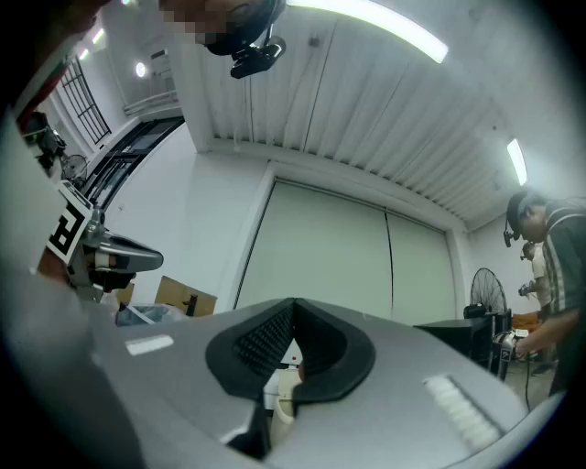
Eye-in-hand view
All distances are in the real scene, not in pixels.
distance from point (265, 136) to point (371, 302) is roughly 2.40 m
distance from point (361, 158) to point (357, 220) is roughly 0.83 m
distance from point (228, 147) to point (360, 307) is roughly 2.56 m
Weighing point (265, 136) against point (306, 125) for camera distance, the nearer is point (306, 125).
